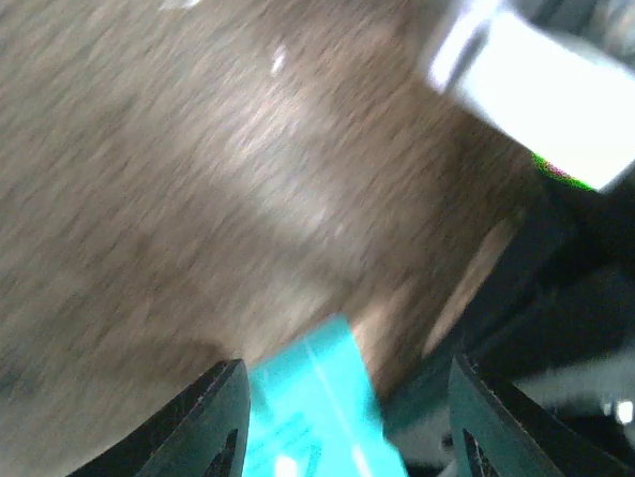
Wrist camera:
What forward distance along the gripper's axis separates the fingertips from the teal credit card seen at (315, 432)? 9 mm in the pointing direction.
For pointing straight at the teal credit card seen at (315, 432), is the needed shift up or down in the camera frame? Camera frame says down.
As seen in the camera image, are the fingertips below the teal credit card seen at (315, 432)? No.
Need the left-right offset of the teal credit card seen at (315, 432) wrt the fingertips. My estimate is 9 mm left.
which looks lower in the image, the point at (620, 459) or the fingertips In the image, the point at (620, 459) appears lower than the fingertips.
